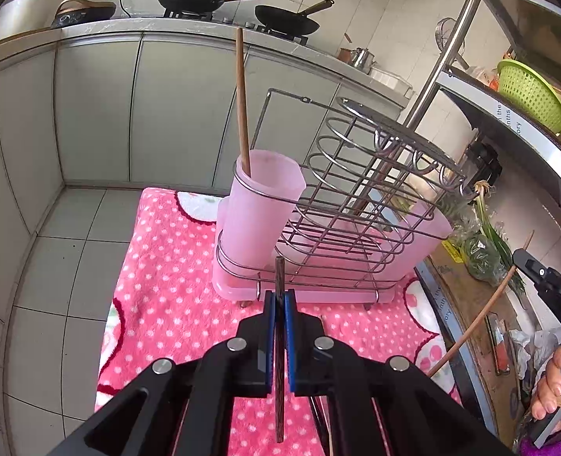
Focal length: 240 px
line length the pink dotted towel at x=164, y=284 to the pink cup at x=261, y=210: 6.3 in
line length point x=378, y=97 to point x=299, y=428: 46.1 in
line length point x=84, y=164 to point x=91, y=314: 26.5 in
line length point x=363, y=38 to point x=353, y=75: 27.1 in
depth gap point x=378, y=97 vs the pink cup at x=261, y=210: 28.5 in
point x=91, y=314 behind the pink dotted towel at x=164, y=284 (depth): 11.6 in
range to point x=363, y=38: 43.8 in
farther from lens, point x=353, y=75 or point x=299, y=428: point x=353, y=75
